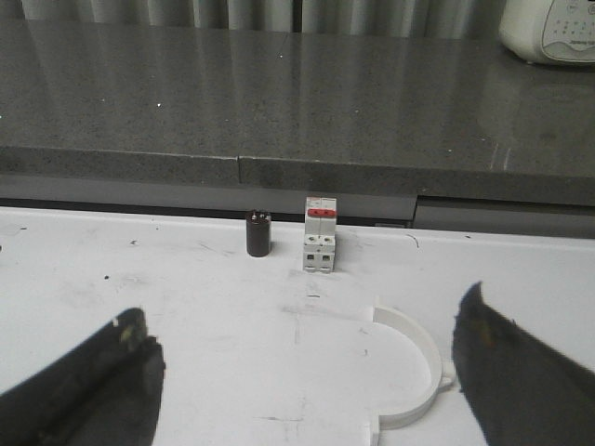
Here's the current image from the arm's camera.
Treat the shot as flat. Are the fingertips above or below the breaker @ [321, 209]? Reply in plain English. The fingertips appear below the breaker @ [321, 209] in the shot.
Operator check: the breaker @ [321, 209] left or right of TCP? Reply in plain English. The breaker @ [321, 209] is positioned to the gripper's right.
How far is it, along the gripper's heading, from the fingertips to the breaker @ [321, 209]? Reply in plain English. In the gripper's forward direction, the gap from the tips to the breaker @ [321, 209] measures 38.3 centimeters.
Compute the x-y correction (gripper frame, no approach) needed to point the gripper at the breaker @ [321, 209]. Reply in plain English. To center the breaker @ [321, 209] on the tool axis, the gripper moves 2.4 centimeters to the right and 10.6 centimeters down.
